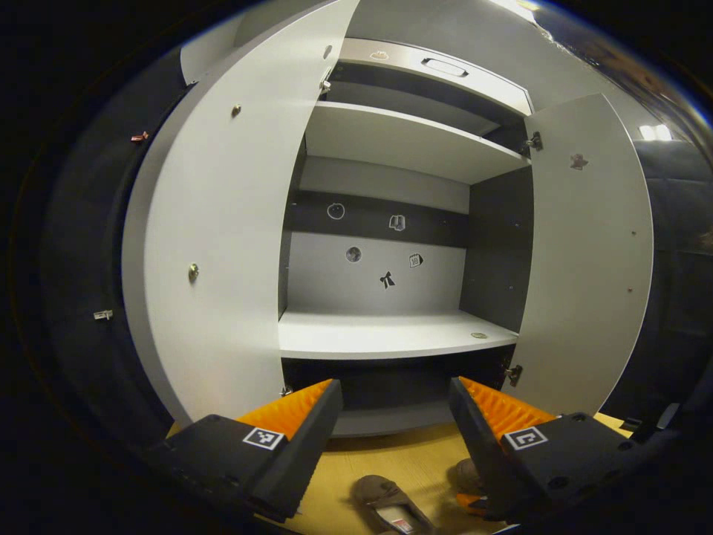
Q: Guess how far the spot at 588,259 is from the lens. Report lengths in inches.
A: 9.7 in.
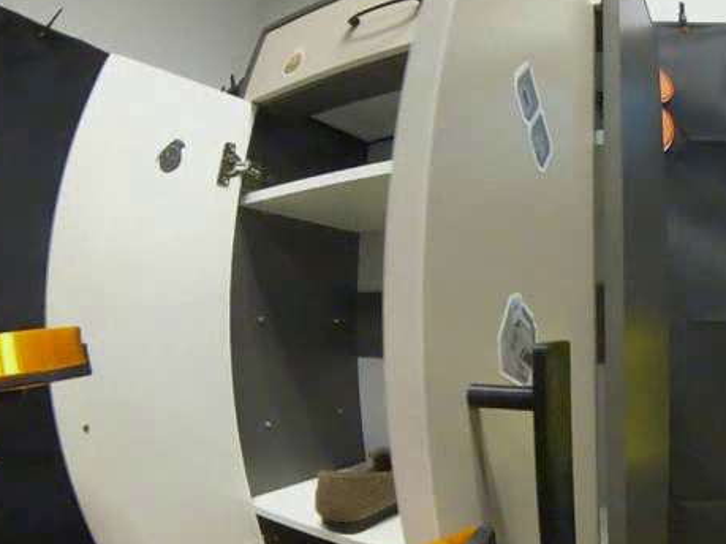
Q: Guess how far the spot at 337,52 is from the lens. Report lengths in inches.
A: 23.9 in.
